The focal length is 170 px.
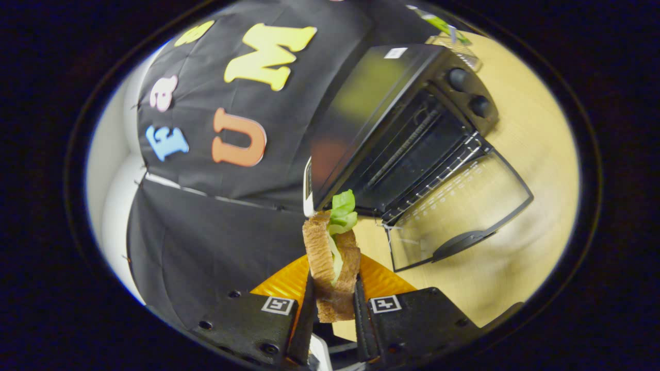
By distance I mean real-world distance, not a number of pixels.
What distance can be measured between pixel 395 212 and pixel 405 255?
0.112 metres

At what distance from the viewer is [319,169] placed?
31.2 centimetres

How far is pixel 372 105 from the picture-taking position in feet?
0.634

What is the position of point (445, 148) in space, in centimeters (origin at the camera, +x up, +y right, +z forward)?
(8.8, 21.1, 25.7)

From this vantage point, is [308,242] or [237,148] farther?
[237,148]

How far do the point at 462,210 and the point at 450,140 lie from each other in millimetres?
148

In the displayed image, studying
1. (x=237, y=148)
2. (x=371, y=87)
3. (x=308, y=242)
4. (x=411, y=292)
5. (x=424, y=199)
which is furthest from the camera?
(x=237, y=148)

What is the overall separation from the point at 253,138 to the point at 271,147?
0.095 metres

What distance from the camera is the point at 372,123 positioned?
0.612 ft

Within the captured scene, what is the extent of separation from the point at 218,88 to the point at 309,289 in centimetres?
83.3

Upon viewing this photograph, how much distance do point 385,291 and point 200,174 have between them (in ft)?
3.486

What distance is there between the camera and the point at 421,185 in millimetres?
299

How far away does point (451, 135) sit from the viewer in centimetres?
24.1

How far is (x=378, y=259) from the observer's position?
14.51 inches

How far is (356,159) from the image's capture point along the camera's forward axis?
21.7 cm

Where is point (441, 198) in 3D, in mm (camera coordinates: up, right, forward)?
(-23, 203, 269)

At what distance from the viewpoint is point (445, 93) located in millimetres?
133

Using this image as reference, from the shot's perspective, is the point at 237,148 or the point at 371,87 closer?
the point at 371,87

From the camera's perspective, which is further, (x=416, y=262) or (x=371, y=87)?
(x=416, y=262)

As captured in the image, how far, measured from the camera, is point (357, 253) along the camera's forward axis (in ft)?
0.378

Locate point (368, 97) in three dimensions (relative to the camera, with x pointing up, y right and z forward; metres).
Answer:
(0.152, 0.049, 0.206)

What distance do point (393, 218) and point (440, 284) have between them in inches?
7.88

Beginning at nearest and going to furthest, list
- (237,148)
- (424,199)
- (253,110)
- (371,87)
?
1. (371,87)
2. (424,199)
3. (253,110)
4. (237,148)
